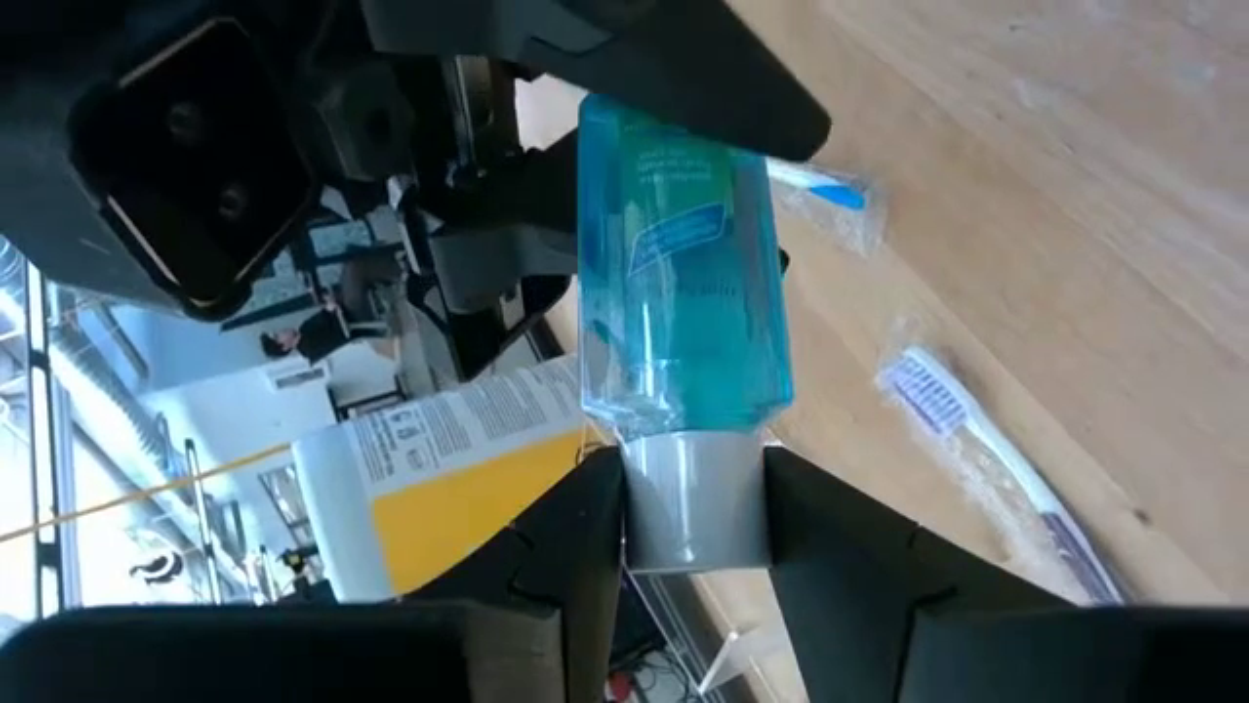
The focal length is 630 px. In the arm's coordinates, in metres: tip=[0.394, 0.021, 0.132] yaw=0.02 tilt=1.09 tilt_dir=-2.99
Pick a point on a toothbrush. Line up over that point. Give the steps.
Toothbrush: pixel (918, 379)
Where the gripper would land: (1121, 321)
Gap right in the image: about -0.045 m
Gap up in the image: about -0.035 m
Image right, in the arm's axes = (cos(yaw), sin(yaw)) = (cos(0.02), sin(0.02)) = (1.000, 0.020)
Image up, in the arm's axes = (-sin(yaw), cos(yaw)) = (-0.020, 1.000)
Move = gap right * image right + gap up * image up = -0.045 * (1.000, 0.020) + (-0.035) * (-0.020, 1.000) = (-0.044, -0.036) m
Goal = tip + move = (0.394, 0.021) + (-0.044, -0.036) = (0.350, -0.015) m
Length of the move = sqrt((-0.044)^2 + (-0.036)^2) = 0.057 m
Lined up already (within 0.02 m)? 0.057 >= 0.02, so no
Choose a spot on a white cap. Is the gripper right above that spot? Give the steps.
White cap: pixel (695, 518)
Where the gripper would land: (1121, 321)
Gap right in the image: about 0.016 m, ignoring height (the point only appears left of the landing spot because of the viewpoint)
Gap up in the image: about 0.005 m, ignoring height (the point only appears below the landing spot because of the viewpoint)
Image right, in the arm's axes = (cos(yaw), sin(yaw)) = (cos(0.02), sin(0.02)) = (1.000, 0.020)
Image up, in the arm's axes = (-sin(yaw), cos(yaw)) = (-0.020, 1.000)
Move = gap right * image right + gap up * image up = 0.016 * (1.000, 0.020) + 0.005 * (-0.020, 1.000) = (0.016, 0.005) m
Goal = tip + move = (0.394, 0.021) + (0.016, 0.005) = (0.410, 0.026) m
Length of the move = sqrt(0.016^2 + 0.005^2) = 0.017 m
Lined up (within 0.02 m)? 0.017 < 0.02, so yes
